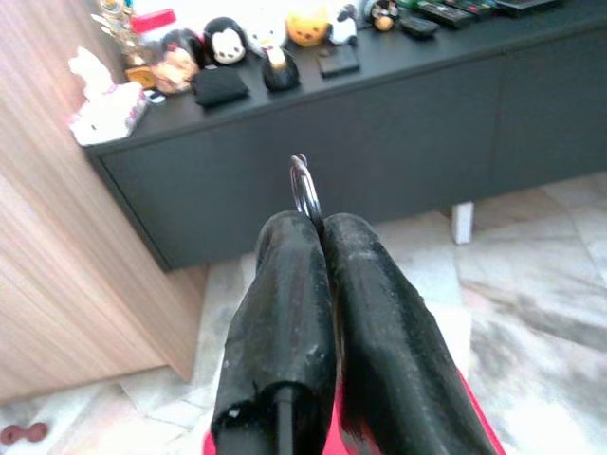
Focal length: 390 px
The z-distance from the camera to the surface at column 563, row 434 is 0.701 meters.
Comparing the surface at column 359, row 298 and the surface at column 497, row 383, the more distant object is the surface at column 497, row 383.
The direct distance between the surface at column 340, row 227 and the surface at column 563, row 434 works out to 0.871 meters.
